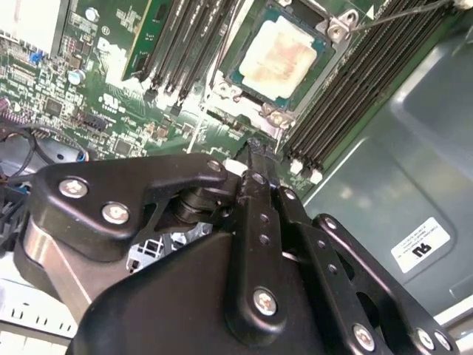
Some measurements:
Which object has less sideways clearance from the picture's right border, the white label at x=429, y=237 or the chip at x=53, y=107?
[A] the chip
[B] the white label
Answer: B
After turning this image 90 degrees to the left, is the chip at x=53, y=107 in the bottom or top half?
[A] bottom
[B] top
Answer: A
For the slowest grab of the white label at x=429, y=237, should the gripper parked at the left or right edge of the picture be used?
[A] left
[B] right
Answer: A
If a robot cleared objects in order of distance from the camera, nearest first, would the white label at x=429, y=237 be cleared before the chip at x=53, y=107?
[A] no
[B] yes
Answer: B
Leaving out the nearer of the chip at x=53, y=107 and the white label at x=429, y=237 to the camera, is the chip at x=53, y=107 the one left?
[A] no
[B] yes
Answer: B
